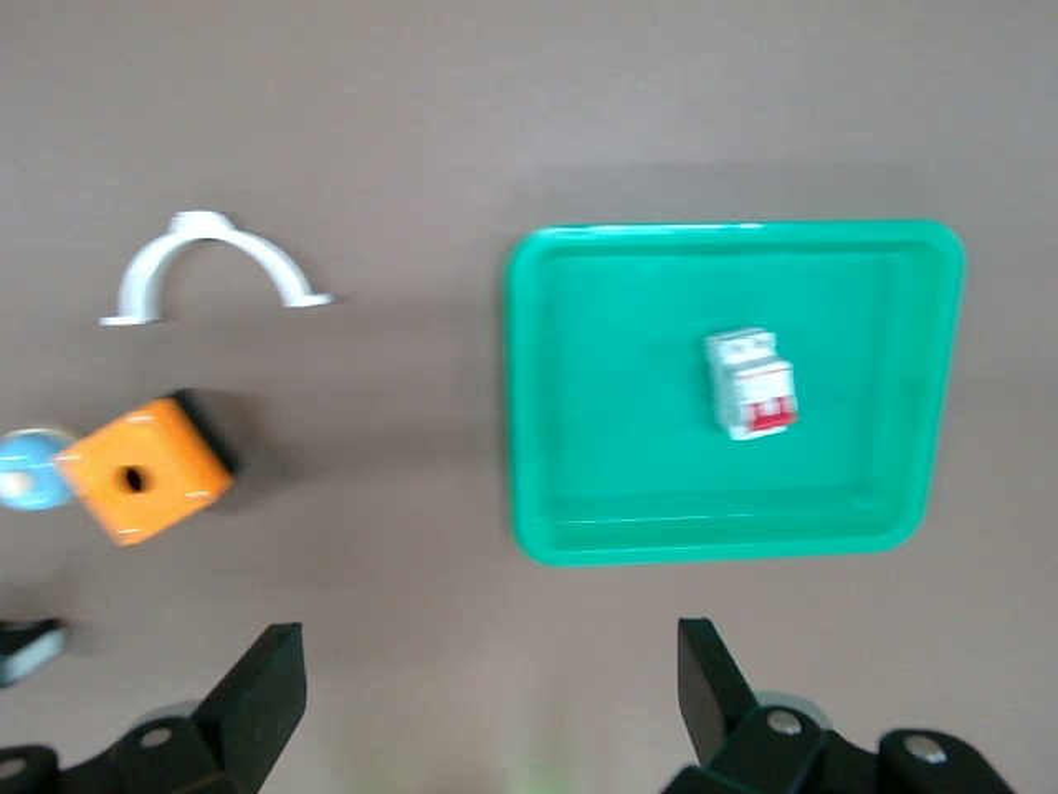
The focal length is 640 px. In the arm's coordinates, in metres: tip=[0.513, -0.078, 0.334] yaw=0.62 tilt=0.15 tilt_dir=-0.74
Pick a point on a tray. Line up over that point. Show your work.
Tray: pixel (625, 470)
Spot straight below the gripper: (500, 363)
Error right in the picture ≈ 0.100 m
Error up in the picture ≈ -0.091 m
Picture right, in the arm's axes = (cos(yaw), sin(yaw)) = (cos(0.62), sin(0.62)) = (0.814, 0.581)
Picture up, in the arm's axes = (-sin(yaw), cos(yaw)) = (-0.581, 0.814)
Move = error right * picture right + error up * picture up = 0.100 * (0.814, 0.581) + (-0.091) * (-0.581, 0.814) = (0.134, -0.016) m
Target = tip + move = (0.513, -0.078) + (0.134, -0.016) = (0.647, -0.094) m
Distance to move = sqrt(0.134^2 + (-0.016)^2) = 0.135 m
Lined up already (within 0.02 m)? 0.135 >= 0.02, so no
